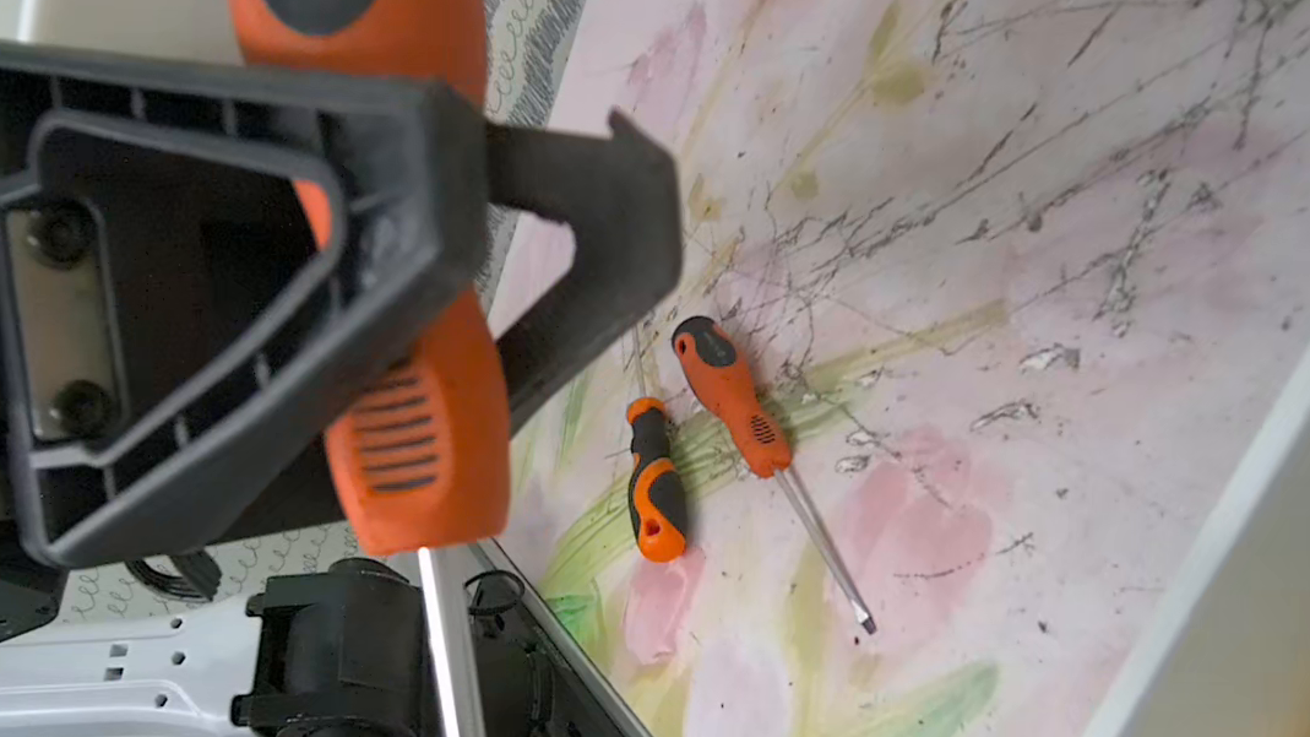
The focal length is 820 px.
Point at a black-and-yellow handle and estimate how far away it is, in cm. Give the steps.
Position in the image: (656, 488)
Endpoints: (651, 397), (661, 562)
Span in the image = √((661 − 651)² + (562 − 397)²) = 165 px
Actual span ≈ 8.1 cm
Depth = focal length × actual span / span in the image = 820 × 8.1 / 165 = 40.3 cm
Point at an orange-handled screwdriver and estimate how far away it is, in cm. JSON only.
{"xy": [721, 380], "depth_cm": 34.9}
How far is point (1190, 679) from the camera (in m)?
0.153
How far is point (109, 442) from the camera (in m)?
0.108
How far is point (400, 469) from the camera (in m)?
0.096
